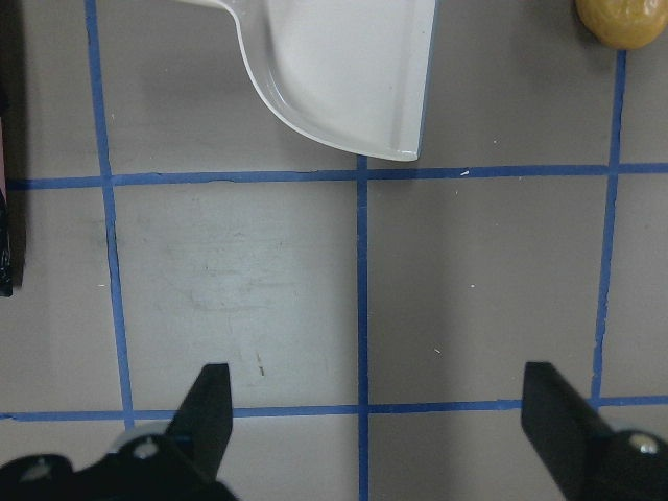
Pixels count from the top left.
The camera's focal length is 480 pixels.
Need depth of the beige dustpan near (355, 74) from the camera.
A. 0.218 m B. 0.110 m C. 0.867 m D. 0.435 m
D
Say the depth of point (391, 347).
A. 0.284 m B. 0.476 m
B
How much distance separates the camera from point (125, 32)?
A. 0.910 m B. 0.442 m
B
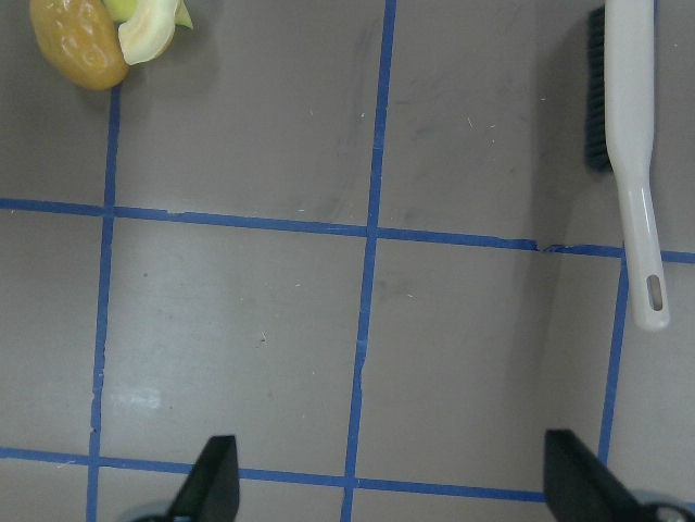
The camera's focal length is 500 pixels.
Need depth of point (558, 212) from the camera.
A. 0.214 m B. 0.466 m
B
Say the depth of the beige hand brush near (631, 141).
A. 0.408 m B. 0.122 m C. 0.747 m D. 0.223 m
A
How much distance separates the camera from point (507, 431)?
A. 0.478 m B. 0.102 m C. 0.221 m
A
